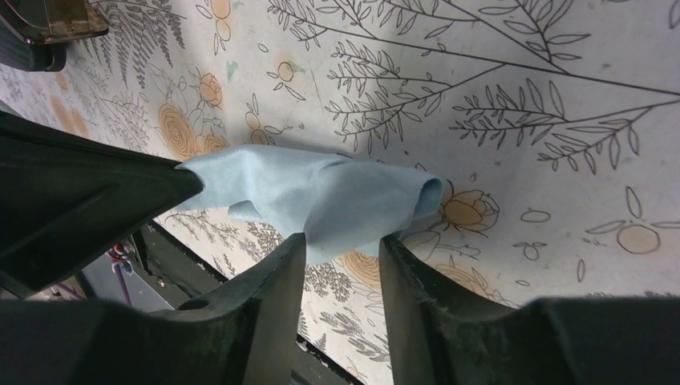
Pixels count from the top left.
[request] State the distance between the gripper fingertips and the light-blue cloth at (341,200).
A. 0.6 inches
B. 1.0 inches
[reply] B
